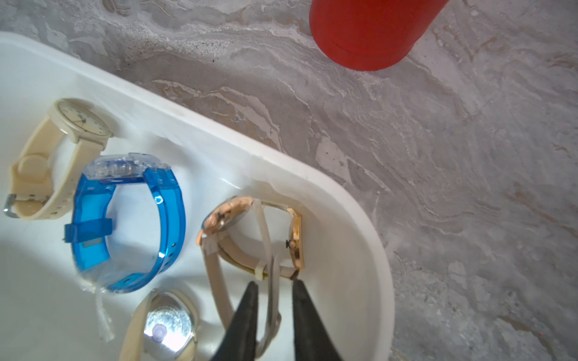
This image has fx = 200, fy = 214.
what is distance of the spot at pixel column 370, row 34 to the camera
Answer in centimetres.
~13.7 centimetres
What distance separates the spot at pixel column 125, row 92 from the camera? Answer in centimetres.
~8.9 centimetres
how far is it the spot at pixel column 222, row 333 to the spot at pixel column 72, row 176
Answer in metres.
~0.133 metres
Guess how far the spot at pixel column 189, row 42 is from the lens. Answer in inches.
~6.8 inches
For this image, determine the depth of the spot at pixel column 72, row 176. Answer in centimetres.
~12.5 centimetres
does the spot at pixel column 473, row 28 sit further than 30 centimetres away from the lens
no
